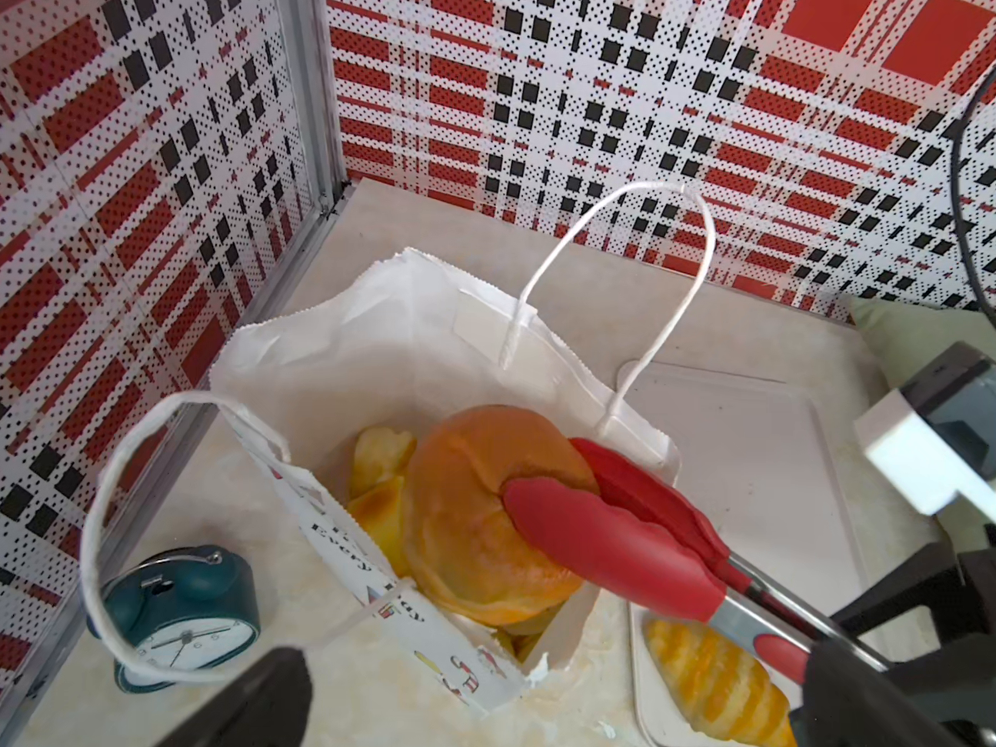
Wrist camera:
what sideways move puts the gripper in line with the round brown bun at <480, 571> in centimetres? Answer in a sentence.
The sideways correction needed to align the end effector with the round brown bun at <480, 571> is 2.9 cm left.
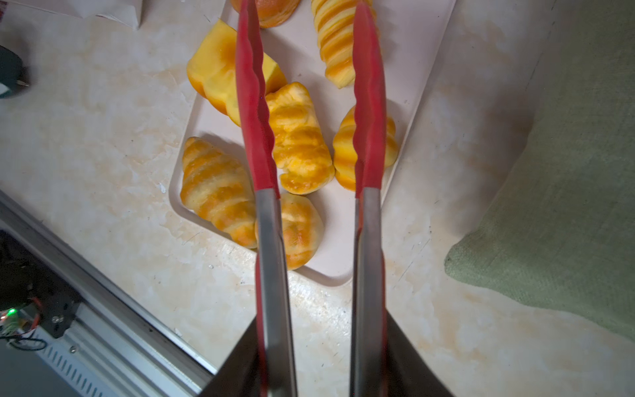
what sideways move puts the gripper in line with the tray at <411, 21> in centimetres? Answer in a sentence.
The sideways correction needed to align the end effector with the tray at <411, 21> is 10.4 cm right.
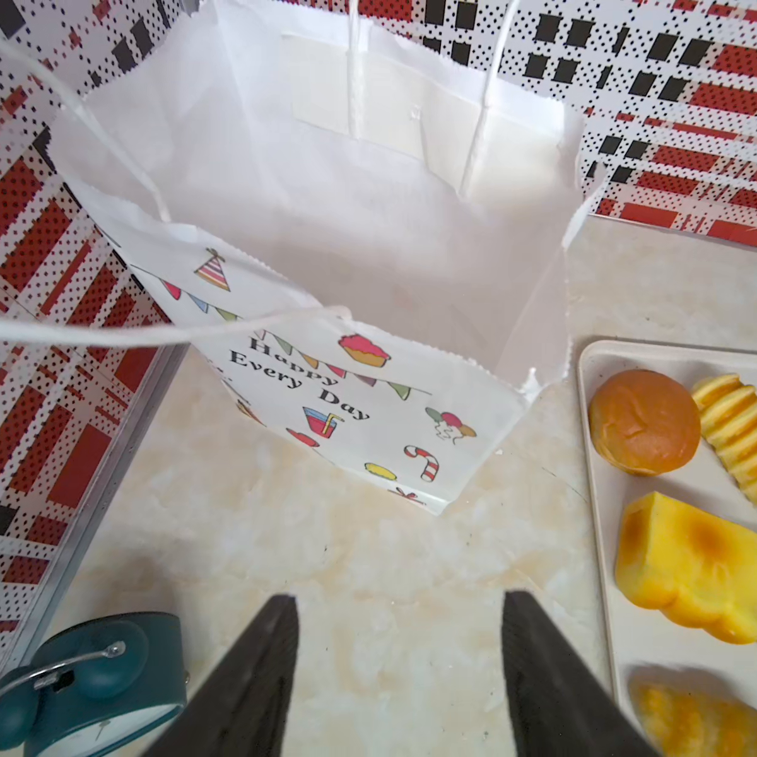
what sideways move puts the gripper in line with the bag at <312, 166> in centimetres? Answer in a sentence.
The sideways correction needed to align the end effector with the bag at <312, 166> is 5.5 cm left.
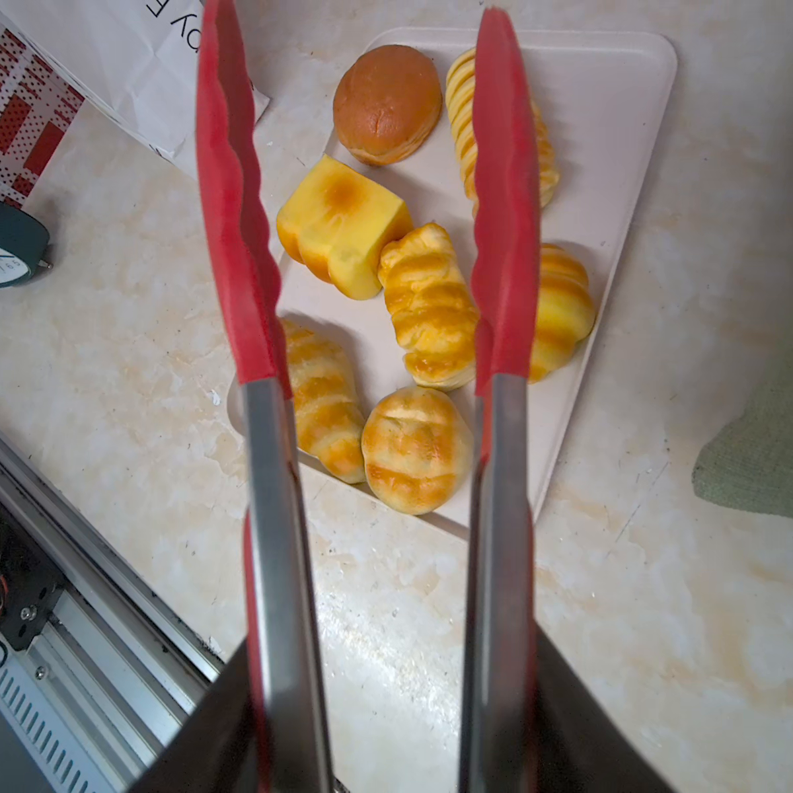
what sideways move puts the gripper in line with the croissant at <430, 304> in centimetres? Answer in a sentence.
The sideways correction needed to align the end effector with the croissant at <430, 304> is 2.7 cm right.
